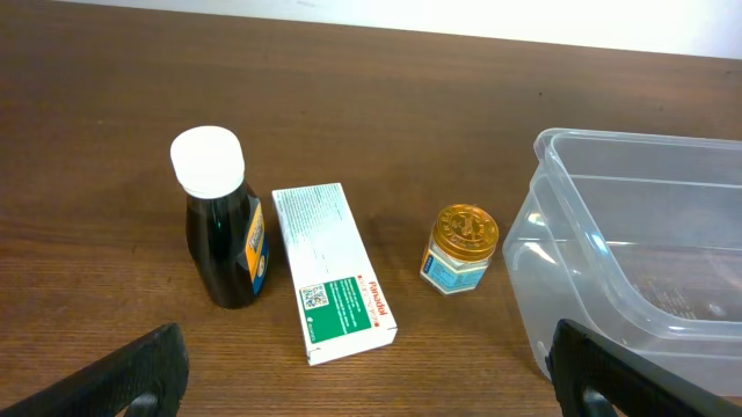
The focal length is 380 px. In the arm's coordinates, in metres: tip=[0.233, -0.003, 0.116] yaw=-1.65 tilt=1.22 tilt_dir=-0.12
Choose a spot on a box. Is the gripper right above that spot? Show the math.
Box: pixel (349, 324)
Going straight down, the gripper lands: below the image
Offset right in the image ≈ 0.000 m
Offset up in the image ≈ 0.056 m
Image right, in the arm's axes = (cos(yaw), sin(yaw)) = (cos(-1.65), sin(-1.65)) = (-0.079, -0.997)
Image up, in the arm's axes = (-sin(yaw), cos(yaw)) = (0.997, -0.079)
Move = offset right · image right + offset up · image up = 0.000 · (-0.079, -0.997) + 0.056 · (0.997, -0.079) = (0.056, -0.004) m
Goal = tip + move = (0.233, -0.003) + (0.056, -0.004) = (0.289, -0.007) m
Length of the move = √(0.056² + (-0.004)²) = 0.056 m
Lined up (within 0.02 m)? 0.056 ≥ 0.02, so no
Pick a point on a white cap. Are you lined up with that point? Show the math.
White cap: pixel (204, 150)
Going straight down, the gripper lands: below the image
Offset right in the image ≈ -0.074 m
Offset up in the image ≈ 0.096 m
Image right, in the arm's axes = (cos(yaw), sin(yaw)) = (cos(-1.65), sin(-1.65)) = (-0.079, -0.997)
Image up, in the arm's axes = (-sin(yaw), cos(yaw)) = (0.997, -0.079)
Move = offset right · image right + offset up · image up = -0.074 · (-0.079, -0.997) + 0.096 · (0.997, -0.079) = (0.102, 0.066) m
Goal = tip + move = (0.233, -0.003) + (0.102, 0.066) = (0.335, 0.063) m
Length of the move = √(0.102² + 0.066²) = 0.121 m
Lined up (within 0.02 m)? 0.121 ≥ 0.02, so no
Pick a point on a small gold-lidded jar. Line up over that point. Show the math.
Small gold-lidded jar: pixel (462, 243)
Going straight down, the gripper lands: below the image
Offset right in the image ≈ 0.064 m
Offset up in the image ≈ 0.100 m
Image right, in the arm's axes = (cos(yaw), sin(yaw)) = (cos(-1.65), sin(-1.65)) = (-0.079, -0.997)
Image up, in the arm's axes = (-sin(yaw), cos(yaw)) = (0.997, -0.079)
Move = offset right · image right + offset up · image up = 0.064 · (-0.079, -0.997) + 0.100 · (0.997, -0.079) = (0.095, -0.072) m
Goal = tip + move = (0.233, -0.003) + (0.095, -0.072) = (0.328, -0.075) m
Length of the move = √(0.095² + (-0.072)²) = 0.119 m
Already lined up (within 0.02 m)? 0.119 ≥ 0.02, so no
